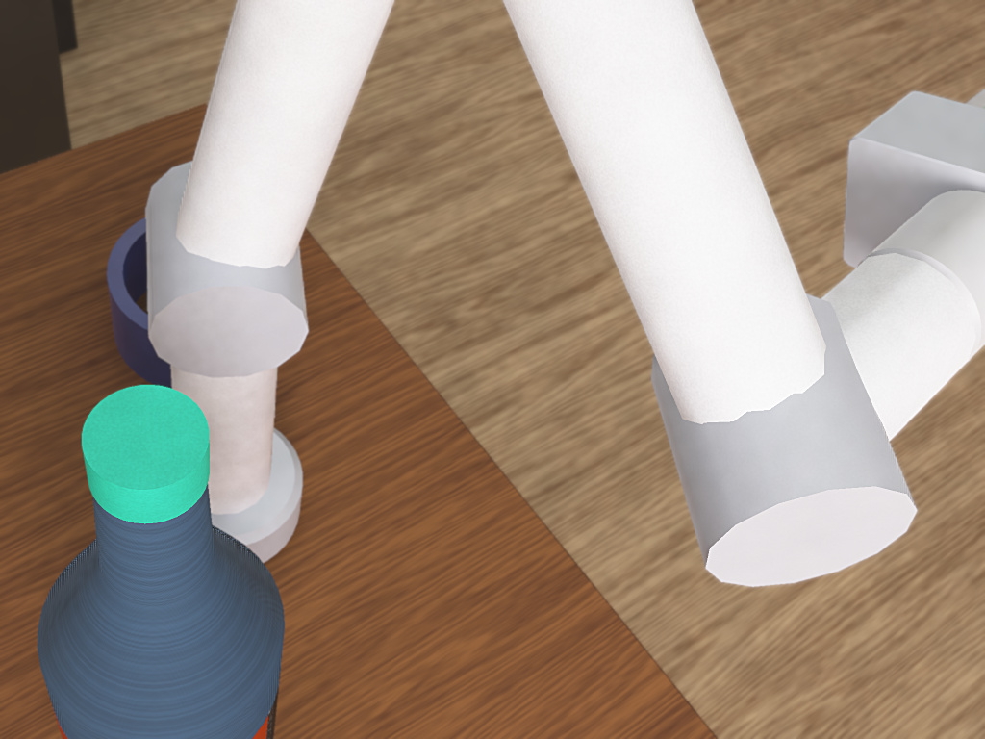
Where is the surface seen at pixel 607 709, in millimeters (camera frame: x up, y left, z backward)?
(-165, -56, -601)

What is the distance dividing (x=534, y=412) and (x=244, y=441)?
1.17 meters

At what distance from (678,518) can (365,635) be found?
3.546 feet

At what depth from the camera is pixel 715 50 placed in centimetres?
221.1

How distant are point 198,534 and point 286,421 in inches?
13.25

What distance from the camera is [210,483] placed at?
56.3 cm

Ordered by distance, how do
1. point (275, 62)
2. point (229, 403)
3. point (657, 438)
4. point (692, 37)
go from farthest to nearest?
point (657, 438)
point (229, 403)
point (275, 62)
point (692, 37)

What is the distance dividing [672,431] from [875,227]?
0.444ft

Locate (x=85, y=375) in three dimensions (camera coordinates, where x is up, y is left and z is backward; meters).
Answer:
(-0.003, 0.216, -0.656)

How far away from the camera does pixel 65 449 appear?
629mm

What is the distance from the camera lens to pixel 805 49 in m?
2.26

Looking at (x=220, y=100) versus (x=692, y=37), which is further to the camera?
(x=220, y=100)

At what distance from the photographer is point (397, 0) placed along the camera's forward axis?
2136 millimetres

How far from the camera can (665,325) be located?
12.78 inches

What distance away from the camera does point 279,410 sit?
665mm

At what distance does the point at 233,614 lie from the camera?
1.200 feet

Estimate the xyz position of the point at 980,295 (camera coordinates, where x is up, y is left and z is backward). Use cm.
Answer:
(2.2, -14.5, -36.7)

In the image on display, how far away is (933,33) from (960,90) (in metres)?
0.16

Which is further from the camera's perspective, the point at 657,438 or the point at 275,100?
the point at 657,438

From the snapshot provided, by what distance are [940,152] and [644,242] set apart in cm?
14.3

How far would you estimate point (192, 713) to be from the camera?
0.37 meters

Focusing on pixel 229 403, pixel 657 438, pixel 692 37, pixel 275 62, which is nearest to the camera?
pixel 692 37
